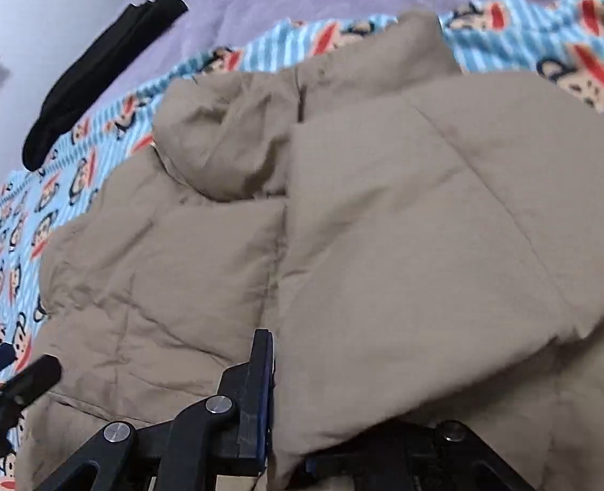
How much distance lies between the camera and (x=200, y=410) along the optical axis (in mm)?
71

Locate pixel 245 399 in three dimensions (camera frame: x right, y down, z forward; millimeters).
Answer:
(-14, 40, 78)

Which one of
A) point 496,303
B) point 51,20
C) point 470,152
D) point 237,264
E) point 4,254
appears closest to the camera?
point 496,303

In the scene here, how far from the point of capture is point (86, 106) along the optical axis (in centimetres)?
52.1

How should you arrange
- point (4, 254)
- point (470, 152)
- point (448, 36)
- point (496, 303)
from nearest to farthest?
1. point (496, 303)
2. point (470, 152)
3. point (448, 36)
4. point (4, 254)

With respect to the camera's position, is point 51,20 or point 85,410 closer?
point 85,410

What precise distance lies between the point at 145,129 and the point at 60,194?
0.206 metres

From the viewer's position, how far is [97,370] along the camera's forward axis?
0.644 feet

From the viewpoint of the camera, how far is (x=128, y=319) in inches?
7.88

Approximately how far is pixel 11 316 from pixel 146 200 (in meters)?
0.396

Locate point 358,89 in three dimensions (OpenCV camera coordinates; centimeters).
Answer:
(3.4, -9.2, 17.7)

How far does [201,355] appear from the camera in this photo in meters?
0.175

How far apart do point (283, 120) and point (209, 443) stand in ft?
0.617

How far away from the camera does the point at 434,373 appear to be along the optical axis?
0.067m

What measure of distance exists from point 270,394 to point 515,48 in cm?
29.2

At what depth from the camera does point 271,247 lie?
18.4 cm

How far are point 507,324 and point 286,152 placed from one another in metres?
0.165

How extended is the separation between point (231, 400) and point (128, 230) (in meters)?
0.196

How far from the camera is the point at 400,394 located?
0.067 meters

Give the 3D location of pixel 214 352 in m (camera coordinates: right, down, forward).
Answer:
(-0.048, 0.059, 0.171)

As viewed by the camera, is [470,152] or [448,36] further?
[448,36]

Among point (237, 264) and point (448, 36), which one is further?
point (448, 36)

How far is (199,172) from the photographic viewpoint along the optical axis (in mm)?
222
